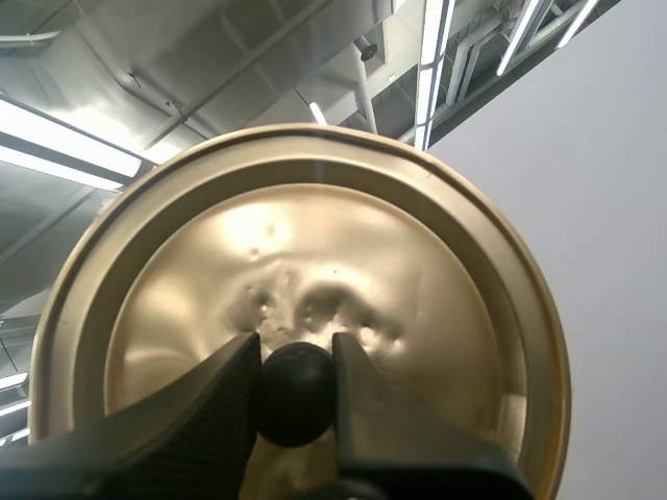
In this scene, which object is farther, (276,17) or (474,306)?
(276,17)

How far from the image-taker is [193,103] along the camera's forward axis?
7.000 ft

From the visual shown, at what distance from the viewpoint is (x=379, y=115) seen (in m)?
3.598

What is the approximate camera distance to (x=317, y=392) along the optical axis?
11.6 cm

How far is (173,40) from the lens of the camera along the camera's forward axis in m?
1.788

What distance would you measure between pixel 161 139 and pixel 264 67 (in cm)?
69.5

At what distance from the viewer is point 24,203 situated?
2118 millimetres

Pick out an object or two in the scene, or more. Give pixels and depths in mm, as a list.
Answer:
- lid [313, 228]: 145 mm

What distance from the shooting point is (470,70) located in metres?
3.155

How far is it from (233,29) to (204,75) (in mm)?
282

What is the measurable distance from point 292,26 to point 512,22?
1619 mm

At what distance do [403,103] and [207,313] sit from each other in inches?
145.58

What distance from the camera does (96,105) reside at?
1.927 meters

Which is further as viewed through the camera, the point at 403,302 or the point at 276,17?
the point at 276,17

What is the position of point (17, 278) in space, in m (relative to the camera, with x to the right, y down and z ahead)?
(-2.112, 0.226, 2.644)

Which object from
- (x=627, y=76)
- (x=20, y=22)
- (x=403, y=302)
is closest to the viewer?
(x=403, y=302)

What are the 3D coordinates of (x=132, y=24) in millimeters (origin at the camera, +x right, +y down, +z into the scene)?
(-854, -914, 1670)

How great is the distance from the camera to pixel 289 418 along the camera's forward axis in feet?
0.377
